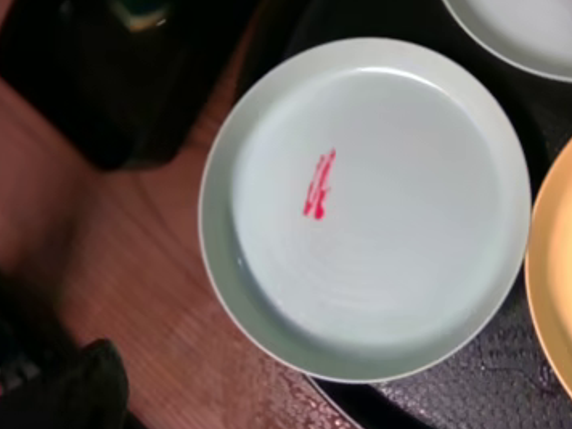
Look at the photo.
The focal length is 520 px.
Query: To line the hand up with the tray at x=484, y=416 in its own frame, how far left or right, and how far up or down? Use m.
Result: Right by 0.066 m and down by 0.152 m
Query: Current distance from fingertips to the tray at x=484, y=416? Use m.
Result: About 0.208 m
